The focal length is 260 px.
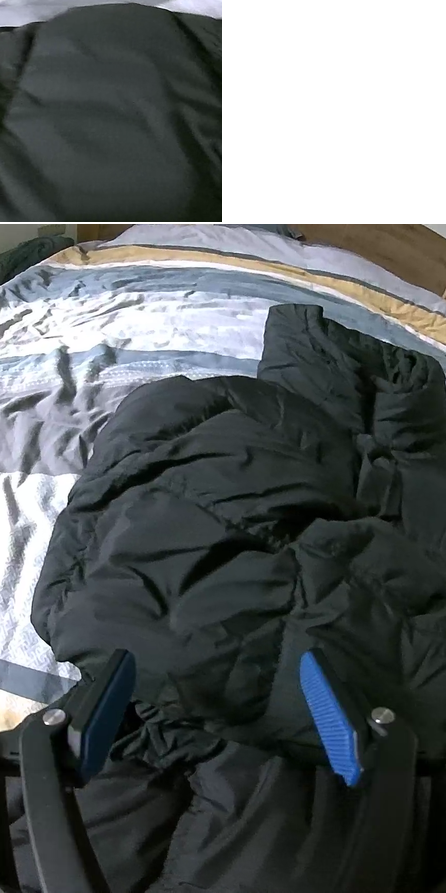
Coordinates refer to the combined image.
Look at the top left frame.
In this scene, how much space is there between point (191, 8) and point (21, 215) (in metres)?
0.245

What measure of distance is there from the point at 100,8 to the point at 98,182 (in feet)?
0.416

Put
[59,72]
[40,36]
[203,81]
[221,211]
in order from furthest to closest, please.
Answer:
1. [40,36]
2. [59,72]
3. [203,81]
4. [221,211]

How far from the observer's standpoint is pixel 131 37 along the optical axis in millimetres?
155

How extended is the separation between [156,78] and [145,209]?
2.64 inches

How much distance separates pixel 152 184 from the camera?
0.115 m

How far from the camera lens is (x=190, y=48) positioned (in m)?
0.144

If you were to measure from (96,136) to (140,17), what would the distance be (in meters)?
0.087

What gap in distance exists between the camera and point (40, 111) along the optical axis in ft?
0.493

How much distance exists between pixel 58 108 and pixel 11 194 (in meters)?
0.054

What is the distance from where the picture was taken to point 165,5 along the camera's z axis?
0.845 feet

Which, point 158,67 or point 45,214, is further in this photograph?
point 158,67

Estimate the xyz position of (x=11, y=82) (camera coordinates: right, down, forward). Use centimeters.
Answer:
(-6.8, -2.2, 17.3)

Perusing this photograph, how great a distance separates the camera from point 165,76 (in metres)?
0.137

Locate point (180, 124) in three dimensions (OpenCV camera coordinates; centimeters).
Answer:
(3.4, 0.6, 12.4)

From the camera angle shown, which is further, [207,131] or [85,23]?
[85,23]

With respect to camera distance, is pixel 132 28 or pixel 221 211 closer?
pixel 221 211

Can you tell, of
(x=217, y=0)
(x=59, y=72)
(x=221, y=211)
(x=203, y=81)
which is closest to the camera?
(x=221, y=211)

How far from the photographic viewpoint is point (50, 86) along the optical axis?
0.157 m

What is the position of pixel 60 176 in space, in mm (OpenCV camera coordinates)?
(-26, 33, 127)

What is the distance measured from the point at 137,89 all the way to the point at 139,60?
2.0 centimetres

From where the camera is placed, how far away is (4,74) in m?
0.178

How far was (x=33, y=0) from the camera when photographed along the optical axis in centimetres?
29.7
